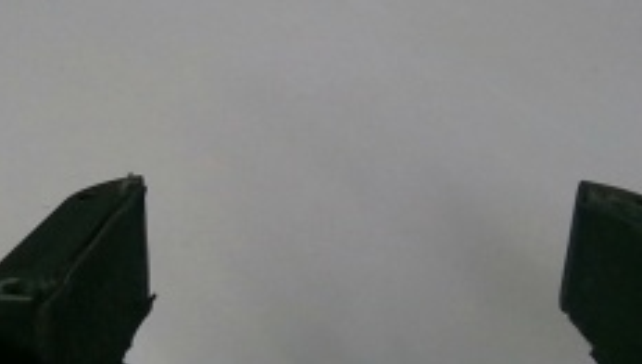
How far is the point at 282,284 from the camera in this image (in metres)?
0.192

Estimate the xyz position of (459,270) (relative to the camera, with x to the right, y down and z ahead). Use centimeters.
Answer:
(4.3, 2.8, 19.0)

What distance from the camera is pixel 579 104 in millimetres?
226

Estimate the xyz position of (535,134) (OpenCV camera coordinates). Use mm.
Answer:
(77, -17, 219)

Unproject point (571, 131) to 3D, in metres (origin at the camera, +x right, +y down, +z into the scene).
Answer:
(0.089, -0.018, 0.219)

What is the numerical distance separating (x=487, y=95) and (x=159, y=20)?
0.490ft

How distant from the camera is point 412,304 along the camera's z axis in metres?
0.185

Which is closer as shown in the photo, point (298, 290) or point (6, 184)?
point (298, 290)

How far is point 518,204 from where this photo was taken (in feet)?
0.666

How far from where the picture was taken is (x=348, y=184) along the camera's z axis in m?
0.212

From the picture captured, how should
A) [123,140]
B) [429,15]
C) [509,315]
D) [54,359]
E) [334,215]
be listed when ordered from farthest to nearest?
[429,15]
[123,140]
[334,215]
[509,315]
[54,359]

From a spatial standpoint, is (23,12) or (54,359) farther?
(23,12)

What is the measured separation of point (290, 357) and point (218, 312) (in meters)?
0.027

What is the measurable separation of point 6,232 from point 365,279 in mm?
128

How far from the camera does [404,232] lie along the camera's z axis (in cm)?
20.0

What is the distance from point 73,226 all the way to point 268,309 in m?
0.115

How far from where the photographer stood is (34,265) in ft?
0.226

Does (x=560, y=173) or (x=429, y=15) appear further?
(x=429, y=15)

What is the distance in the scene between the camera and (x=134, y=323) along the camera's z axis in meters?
0.088

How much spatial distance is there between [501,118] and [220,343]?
0.128m

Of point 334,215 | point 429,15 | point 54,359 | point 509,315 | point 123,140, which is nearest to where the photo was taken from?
point 54,359

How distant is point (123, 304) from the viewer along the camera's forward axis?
84 millimetres
